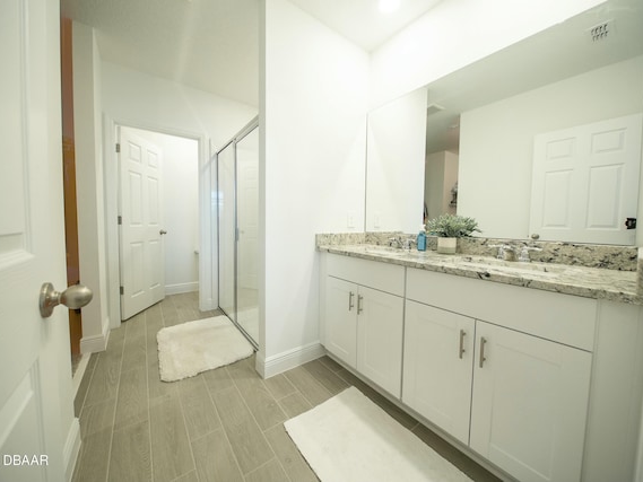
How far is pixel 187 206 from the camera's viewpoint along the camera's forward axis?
3537mm

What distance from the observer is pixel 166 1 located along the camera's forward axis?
1653mm

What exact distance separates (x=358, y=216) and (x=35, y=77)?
1788 mm

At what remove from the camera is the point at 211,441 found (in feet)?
3.73

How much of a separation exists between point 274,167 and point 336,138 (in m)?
0.61

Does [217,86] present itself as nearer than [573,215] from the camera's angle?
No

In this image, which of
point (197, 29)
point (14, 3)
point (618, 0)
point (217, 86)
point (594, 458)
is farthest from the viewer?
point (217, 86)

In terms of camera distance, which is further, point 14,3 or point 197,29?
point 197,29

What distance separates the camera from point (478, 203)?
149 centimetres

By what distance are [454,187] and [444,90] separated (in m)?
0.65

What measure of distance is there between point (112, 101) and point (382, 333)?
3142 millimetres

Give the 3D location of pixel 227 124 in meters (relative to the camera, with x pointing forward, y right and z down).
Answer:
(2.85, -1.13, -1.40)

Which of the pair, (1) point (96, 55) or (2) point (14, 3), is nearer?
(2) point (14, 3)

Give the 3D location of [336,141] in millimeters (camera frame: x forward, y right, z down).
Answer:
(1856, 115, -774)

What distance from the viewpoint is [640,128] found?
3.24 feet

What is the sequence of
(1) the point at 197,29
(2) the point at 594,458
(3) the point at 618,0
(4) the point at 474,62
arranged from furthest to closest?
(1) the point at 197,29
(4) the point at 474,62
(3) the point at 618,0
(2) the point at 594,458

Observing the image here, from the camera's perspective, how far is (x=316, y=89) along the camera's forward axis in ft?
5.69

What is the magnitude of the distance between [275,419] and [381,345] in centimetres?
69

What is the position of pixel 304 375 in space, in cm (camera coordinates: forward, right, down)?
(164, -12, 93)

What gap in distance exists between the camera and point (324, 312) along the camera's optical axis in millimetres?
1775

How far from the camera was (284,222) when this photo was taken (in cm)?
164

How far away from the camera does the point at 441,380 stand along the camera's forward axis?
3.54 feet

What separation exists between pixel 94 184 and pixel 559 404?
116 inches
